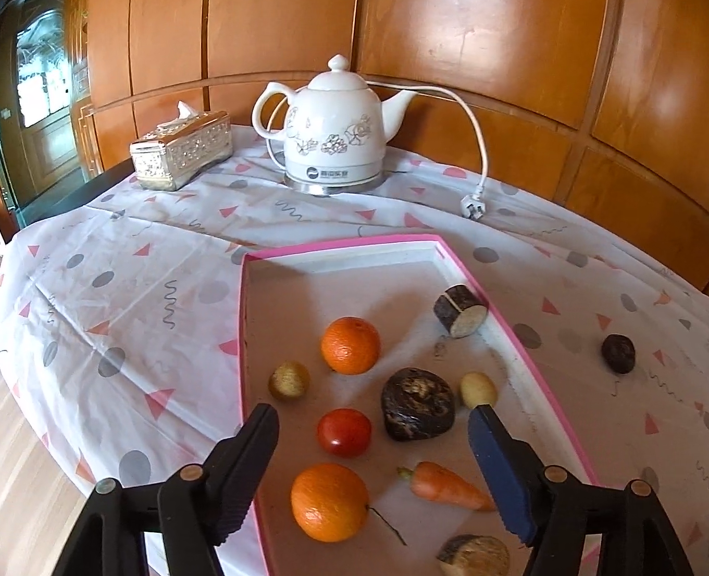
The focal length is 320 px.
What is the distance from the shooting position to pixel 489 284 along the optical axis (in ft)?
0.976

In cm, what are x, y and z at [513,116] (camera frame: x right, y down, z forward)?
(23.4, -26.9, 39.3)

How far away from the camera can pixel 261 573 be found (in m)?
0.113

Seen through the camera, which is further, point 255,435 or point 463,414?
point 463,414

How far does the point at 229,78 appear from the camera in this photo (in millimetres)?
546

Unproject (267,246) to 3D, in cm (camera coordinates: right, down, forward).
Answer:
(-9.2, -4.5, 32.9)

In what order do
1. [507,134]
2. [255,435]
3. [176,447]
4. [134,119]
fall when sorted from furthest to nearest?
[134,119], [507,134], [176,447], [255,435]

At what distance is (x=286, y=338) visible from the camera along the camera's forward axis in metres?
0.231

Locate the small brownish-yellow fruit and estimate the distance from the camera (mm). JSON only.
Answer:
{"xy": [289, 380], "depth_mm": 179}

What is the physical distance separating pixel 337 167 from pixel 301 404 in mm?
315

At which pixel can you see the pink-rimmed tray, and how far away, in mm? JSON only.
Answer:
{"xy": [532, 376], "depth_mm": 186}

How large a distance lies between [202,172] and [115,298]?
0.318m

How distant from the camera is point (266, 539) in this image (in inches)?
4.42

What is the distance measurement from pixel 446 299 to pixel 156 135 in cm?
51.2

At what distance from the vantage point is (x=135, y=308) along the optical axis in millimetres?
253

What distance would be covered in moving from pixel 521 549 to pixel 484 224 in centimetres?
33.9

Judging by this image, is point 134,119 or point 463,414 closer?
point 463,414

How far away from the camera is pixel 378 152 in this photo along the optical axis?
0.417 metres

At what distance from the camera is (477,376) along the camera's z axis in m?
0.187
